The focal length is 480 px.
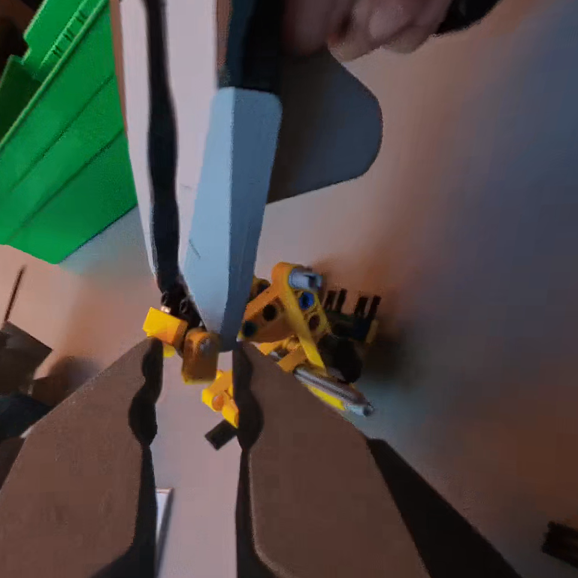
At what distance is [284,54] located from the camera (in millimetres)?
133

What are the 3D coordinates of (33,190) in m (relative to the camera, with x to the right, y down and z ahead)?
(-0.197, -0.074, 0.364)

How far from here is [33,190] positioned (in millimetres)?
364

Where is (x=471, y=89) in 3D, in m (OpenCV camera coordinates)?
(0.064, -0.070, 0.217)

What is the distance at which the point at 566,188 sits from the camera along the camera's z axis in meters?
0.17

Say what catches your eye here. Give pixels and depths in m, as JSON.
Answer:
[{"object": "green bin", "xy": [53, 138], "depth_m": 0.319}, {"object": "model", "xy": [283, 332], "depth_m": 0.150}]

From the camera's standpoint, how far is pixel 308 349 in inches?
5.92

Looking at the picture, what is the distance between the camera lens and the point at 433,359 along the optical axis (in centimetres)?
16.5

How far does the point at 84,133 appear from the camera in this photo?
318 millimetres

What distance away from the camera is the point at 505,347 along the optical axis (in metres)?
0.15

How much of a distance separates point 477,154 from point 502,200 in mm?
24

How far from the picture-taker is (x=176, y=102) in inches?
4.97
